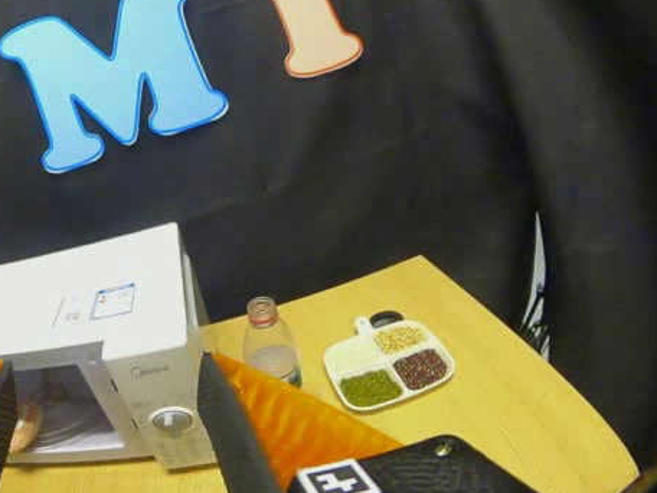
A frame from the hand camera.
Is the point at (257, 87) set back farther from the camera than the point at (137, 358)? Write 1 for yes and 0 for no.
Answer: 1
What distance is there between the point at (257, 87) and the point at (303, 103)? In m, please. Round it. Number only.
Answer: 0.09
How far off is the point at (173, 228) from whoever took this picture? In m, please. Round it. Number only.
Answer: 0.62
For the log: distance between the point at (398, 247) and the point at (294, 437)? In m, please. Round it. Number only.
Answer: 0.89
